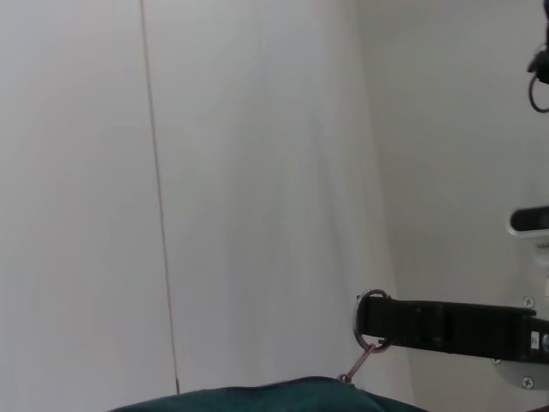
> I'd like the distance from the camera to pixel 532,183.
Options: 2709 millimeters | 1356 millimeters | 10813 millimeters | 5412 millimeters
1356 millimeters
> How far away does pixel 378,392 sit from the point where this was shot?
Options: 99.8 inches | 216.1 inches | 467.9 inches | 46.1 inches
46.1 inches
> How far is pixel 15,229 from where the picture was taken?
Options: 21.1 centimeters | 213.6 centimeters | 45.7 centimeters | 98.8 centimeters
45.7 centimeters
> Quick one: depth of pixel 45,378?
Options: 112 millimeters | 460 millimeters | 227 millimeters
460 millimeters
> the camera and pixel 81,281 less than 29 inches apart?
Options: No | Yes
Yes
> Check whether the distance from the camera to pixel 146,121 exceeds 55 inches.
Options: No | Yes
No
